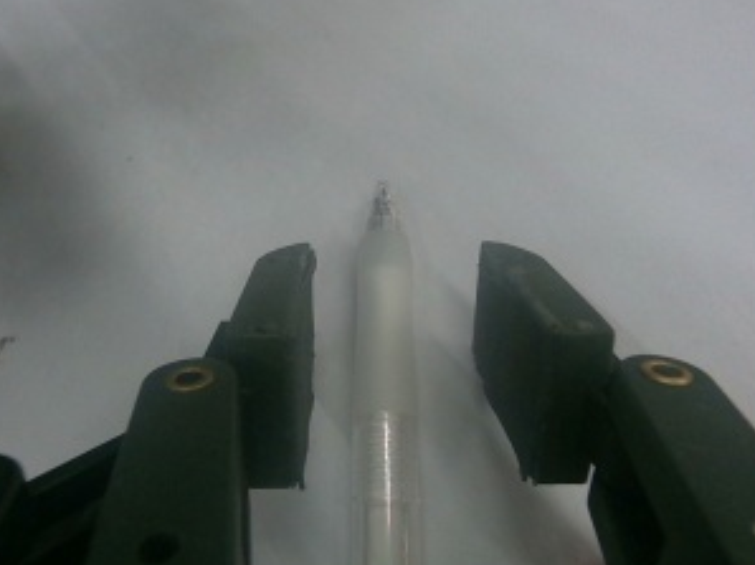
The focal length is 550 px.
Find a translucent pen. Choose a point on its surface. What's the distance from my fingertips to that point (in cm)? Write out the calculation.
Where the fingertips would meet: at (400, 325), depth ≈ 11.2 cm
Translucent pen: at (386, 345), depth ≈ 10.6 cm
Forward = object depth − fingertip depth = 10.6 − 11.2 = -0.6 cm
Right of the fingertips ≈ -0.3 cm
Down from the fingertips ≈ 0.4 cm
Total distance = √(forward² + right² + down²) = √((-0.6)² + (-0.3)² + 0.4²) = 0.8 cm
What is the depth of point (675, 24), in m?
0.15
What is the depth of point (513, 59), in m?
0.15
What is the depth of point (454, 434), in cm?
10.1
